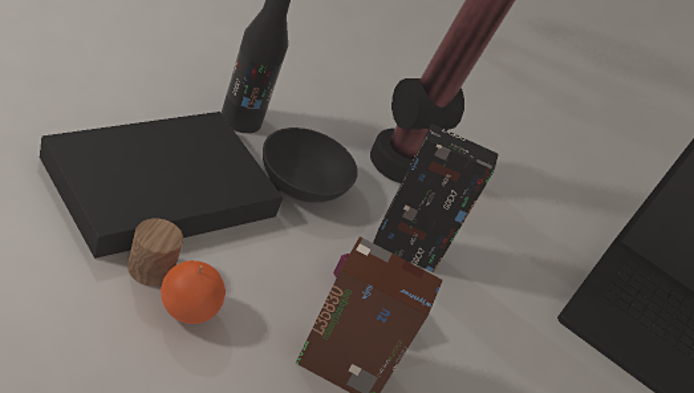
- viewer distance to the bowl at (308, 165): 116.7 centimetres.
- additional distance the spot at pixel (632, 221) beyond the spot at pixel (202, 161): 18.1 centimetres.
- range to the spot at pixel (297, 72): 133.5 centimetres.
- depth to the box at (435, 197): 102.9 centimetres.
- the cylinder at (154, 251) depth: 89.4 centimetres.
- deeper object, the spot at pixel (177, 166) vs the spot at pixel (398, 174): The spot at pixel (398, 174).
